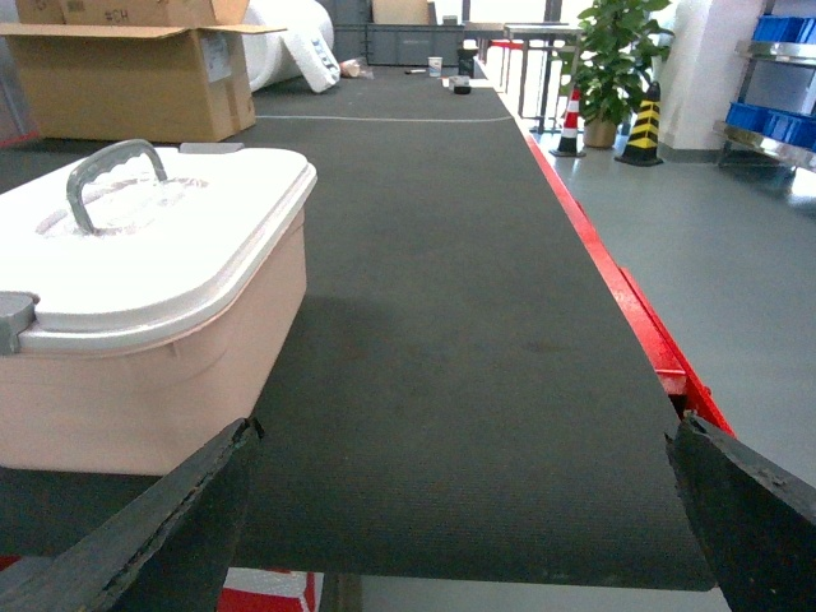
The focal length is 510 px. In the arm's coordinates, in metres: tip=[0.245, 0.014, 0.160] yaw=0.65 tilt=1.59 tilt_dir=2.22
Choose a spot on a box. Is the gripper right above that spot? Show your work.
Box: pixel (142, 370)
Going straight down, the gripper lands: below the picture
Offset right in the picture ≈ -0.162 m
Offset up in the picture ≈ 0.150 m
Picture right, in the arm's axes = (cos(yaw), sin(yaw)) = (cos(0.65), sin(0.65)) = (0.796, 0.605)
Picture up, in the arm's axes = (-sin(yaw), cos(yaw)) = (-0.605, 0.796)
Move = offset right × picture right + offset up × picture up = -0.162 × (0.796, 0.605) + 0.150 × (-0.605, 0.796) = (-0.220, 0.021) m
New position = tip + move = (0.245, 0.014) + (-0.220, 0.021) = (0.025, 0.035) m
Distance to move = √((-0.220)² + 0.021²) = 0.221 m
Lined up (within 0.02 m)? 0.221 ≥ 0.02, so no
